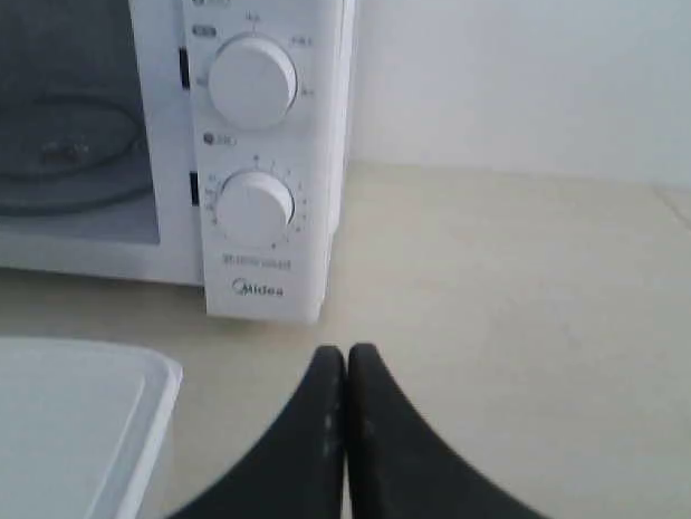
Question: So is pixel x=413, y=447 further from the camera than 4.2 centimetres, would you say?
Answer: yes

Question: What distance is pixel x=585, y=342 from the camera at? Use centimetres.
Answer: 42.5 centimetres

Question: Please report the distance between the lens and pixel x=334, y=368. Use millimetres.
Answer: 104 millimetres

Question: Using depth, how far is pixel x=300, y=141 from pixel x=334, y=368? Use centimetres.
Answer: 22.9 centimetres

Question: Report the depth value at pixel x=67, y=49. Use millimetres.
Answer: 598 millimetres

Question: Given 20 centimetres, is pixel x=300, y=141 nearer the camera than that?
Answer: no

